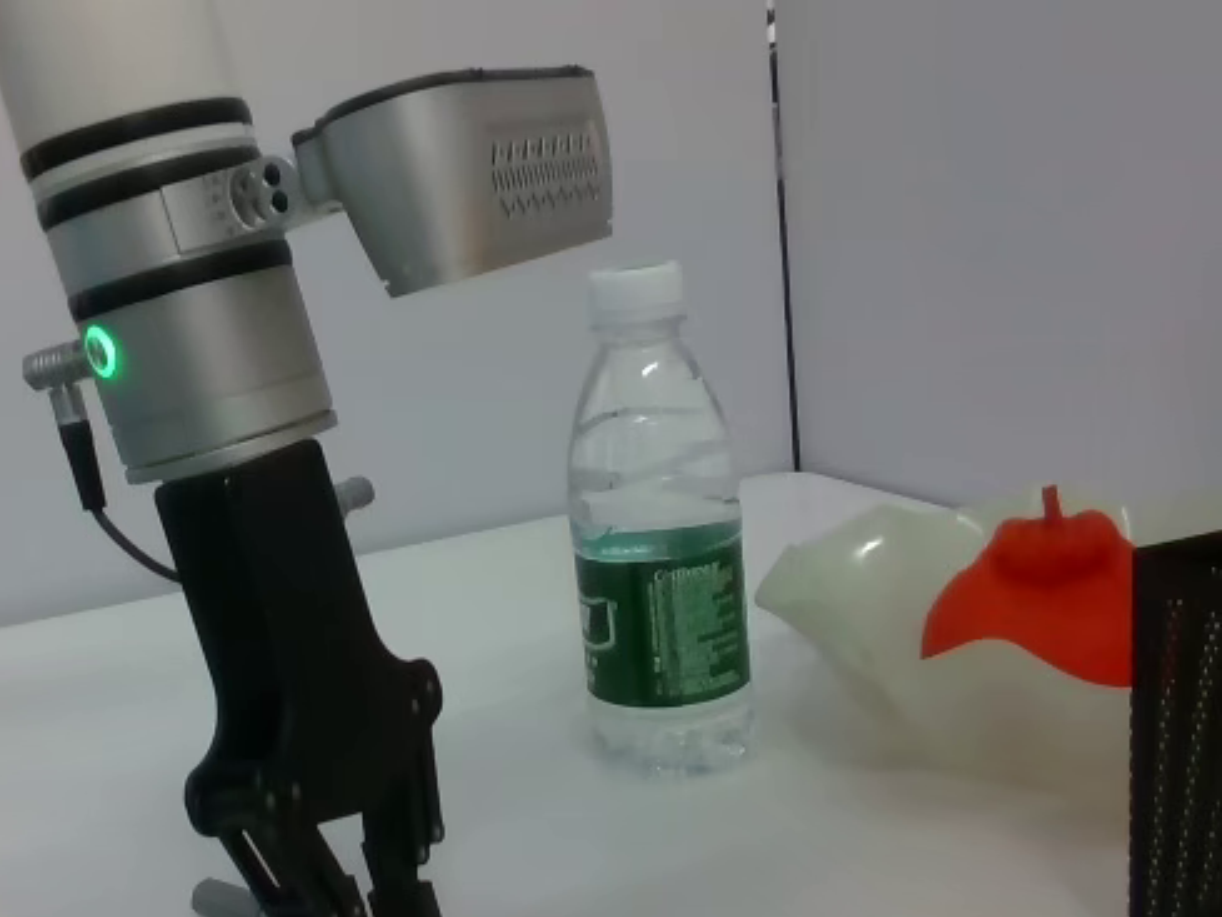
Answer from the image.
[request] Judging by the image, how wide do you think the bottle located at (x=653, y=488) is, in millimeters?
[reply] 56 mm
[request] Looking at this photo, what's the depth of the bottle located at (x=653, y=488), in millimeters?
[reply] 510 mm
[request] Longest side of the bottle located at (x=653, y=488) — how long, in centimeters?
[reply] 17.5 cm
